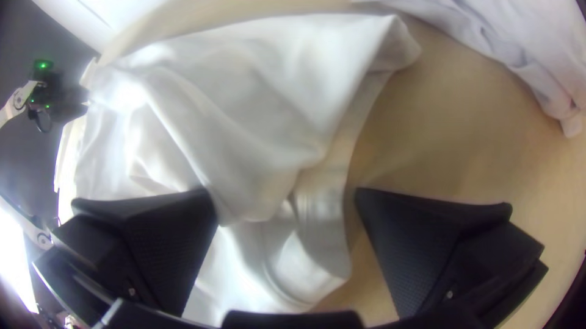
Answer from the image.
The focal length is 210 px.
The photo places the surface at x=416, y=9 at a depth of 5.0 inches.
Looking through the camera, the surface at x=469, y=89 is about 4.2 inches away.
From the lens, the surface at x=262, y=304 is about 3.7 inches away.
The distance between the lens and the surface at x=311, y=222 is 4.0 inches.
